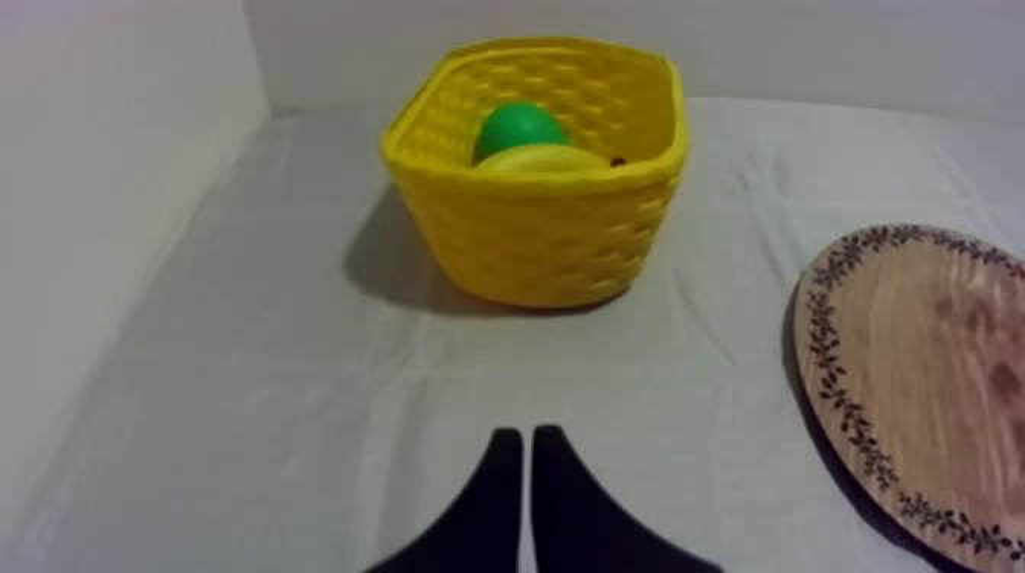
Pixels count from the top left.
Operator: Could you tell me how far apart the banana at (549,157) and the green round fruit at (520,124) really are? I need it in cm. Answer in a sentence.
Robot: The distance separating the banana at (549,157) and the green round fruit at (520,124) is roughly 5.2 cm.
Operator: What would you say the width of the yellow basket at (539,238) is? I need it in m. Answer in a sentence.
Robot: Side to side, the width of the yellow basket at (539,238) is about 0.162 m.
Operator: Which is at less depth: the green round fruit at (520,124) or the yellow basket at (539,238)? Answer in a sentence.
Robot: Depth-wise, of the green round fruit at (520,124) and the yellow basket at (539,238), the nearer is the yellow basket.
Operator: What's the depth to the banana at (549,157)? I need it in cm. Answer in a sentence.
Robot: The range from the camera to the banana at (549,157) is 42.3 cm.
